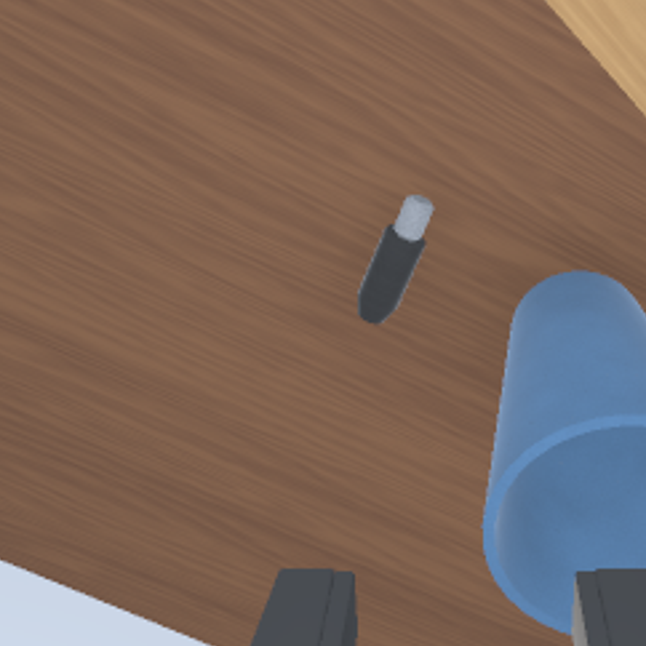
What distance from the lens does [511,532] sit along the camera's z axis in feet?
0.678

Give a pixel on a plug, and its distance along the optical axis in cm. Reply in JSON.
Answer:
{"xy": [393, 260], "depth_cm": 25.6}

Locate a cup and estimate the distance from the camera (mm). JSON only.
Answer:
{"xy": [612, 473], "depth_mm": 239}

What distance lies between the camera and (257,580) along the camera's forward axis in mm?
351

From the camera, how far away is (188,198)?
0.905 ft

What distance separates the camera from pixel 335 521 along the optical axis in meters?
0.329
